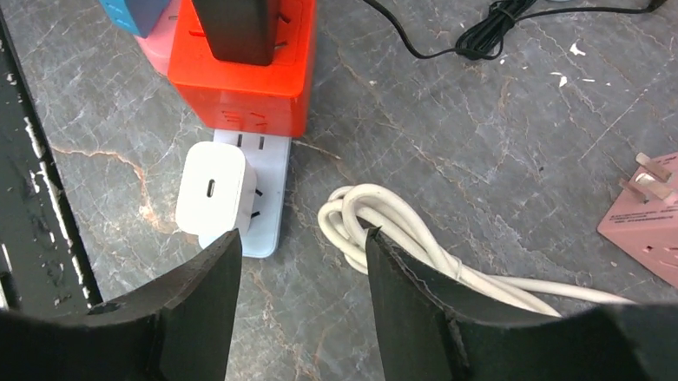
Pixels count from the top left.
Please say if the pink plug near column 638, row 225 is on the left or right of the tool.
Right, that's it.
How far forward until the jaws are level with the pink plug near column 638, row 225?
Estimated 0.037 m.
